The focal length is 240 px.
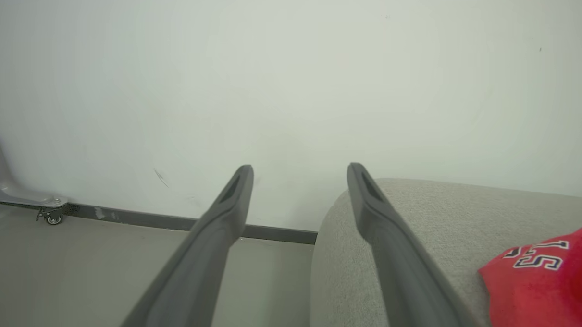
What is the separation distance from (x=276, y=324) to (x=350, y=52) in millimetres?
636

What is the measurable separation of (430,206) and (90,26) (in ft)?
2.582

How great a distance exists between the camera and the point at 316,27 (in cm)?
52.9

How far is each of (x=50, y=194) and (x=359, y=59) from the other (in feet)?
3.244

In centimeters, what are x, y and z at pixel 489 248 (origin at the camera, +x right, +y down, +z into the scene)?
(21.9, 9.4, 25.4)

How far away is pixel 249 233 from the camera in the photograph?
0.747 meters

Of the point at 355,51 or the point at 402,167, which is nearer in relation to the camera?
the point at 355,51

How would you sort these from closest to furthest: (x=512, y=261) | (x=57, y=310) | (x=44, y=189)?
(x=512, y=261), (x=57, y=310), (x=44, y=189)

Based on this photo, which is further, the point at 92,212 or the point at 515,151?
the point at 92,212

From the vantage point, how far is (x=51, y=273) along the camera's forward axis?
542 mm

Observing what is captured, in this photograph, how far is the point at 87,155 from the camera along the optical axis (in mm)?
671

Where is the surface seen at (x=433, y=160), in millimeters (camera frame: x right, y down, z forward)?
(374, -8, 633)

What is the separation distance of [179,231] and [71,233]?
30.8 cm

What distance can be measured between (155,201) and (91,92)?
1.098 feet

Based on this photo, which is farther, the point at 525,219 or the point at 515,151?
the point at 515,151

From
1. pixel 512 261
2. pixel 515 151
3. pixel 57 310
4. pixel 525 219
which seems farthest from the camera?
pixel 515 151

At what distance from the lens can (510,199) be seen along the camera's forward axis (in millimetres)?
382

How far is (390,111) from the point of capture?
1.936 ft

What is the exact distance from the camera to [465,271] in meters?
0.226

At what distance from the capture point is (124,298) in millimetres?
517

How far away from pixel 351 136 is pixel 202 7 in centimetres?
44.1

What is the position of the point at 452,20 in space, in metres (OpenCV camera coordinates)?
(0.331, -0.293, 0.507)

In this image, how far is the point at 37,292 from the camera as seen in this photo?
493mm
